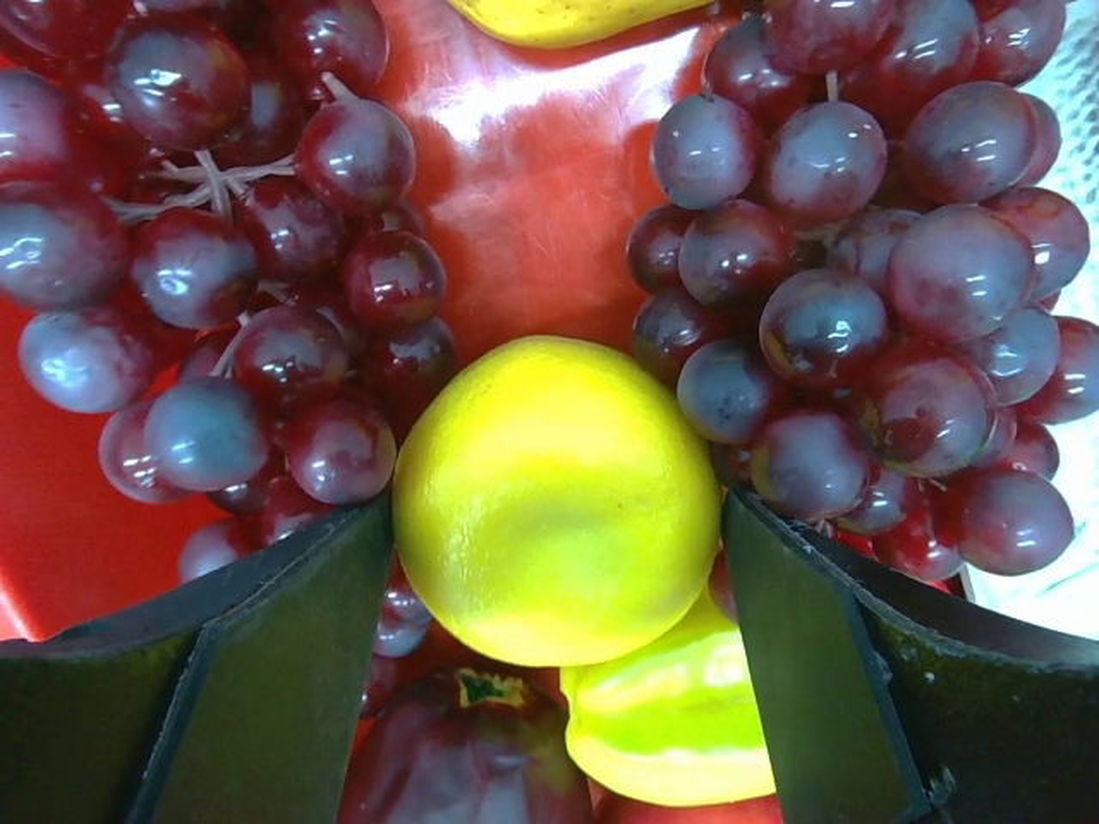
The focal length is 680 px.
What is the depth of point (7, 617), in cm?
11.4
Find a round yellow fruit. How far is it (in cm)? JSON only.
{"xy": [558, 493], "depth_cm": 12.9}
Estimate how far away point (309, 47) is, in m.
0.117
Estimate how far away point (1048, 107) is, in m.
0.122
